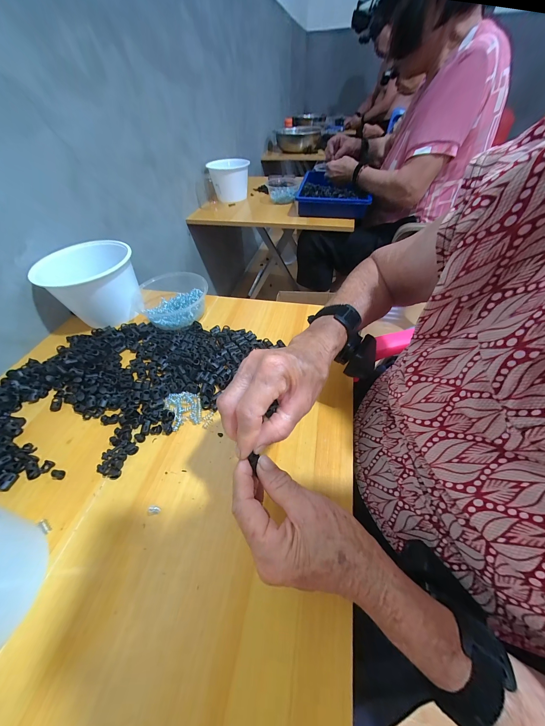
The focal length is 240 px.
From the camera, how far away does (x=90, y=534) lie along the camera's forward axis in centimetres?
26.0

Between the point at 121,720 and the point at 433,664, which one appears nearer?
the point at 433,664

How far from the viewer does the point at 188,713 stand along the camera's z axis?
0.183 metres

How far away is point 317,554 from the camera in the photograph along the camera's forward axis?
165mm

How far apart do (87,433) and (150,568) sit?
0.654 ft

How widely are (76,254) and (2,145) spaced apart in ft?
0.562

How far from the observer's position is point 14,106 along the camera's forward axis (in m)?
0.387

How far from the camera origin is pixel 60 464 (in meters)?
0.313

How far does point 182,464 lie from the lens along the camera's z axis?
30.8cm

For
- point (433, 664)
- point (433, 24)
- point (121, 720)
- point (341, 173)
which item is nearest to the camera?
point (433, 664)

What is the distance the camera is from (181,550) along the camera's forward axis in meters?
0.250

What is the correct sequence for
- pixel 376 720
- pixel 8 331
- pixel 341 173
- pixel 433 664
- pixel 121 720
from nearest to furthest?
pixel 433 664, pixel 121 720, pixel 376 720, pixel 8 331, pixel 341 173

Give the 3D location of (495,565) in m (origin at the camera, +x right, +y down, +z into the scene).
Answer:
(0.176, 0.160, 0.189)

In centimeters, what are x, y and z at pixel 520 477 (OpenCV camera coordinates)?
(18.3, 8.5, 17.7)

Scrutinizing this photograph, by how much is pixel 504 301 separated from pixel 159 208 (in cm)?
85.8

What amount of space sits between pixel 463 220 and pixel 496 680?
1.030 feet

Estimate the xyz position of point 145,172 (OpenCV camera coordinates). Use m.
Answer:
(-0.349, -0.525, 0.658)

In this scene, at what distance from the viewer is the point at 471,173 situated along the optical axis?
21.1 centimetres

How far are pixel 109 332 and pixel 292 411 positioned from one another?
1.359 feet

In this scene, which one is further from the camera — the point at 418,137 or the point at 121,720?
the point at 418,137

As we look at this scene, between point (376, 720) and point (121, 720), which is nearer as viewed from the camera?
point (121, 720)

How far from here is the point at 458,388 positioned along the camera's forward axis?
216 millimetres

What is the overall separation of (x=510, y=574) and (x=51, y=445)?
506 mm
